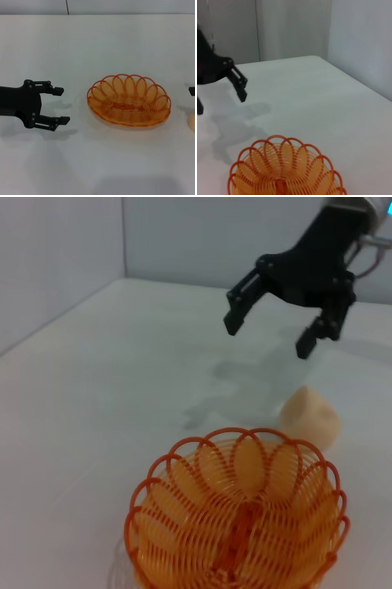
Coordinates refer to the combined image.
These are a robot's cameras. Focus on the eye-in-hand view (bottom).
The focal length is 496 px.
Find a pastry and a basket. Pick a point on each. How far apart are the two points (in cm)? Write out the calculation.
Pastry: pixel (310, 416), depth ≈ 42.8 cm
Basket: pixel (240, 524), depth ≈ 33.8 cm
Difference in the image plane ≈ 9.7 cm
Depth difference = 42.8 - 33.8 = 9.0 cm
Straight-line distance = √(difference in the image plane² + depth difference²) = √(9.7² + 9.0²) = 13.2 cm
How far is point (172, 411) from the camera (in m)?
0.509
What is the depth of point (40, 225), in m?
0.633
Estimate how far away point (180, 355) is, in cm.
62.9
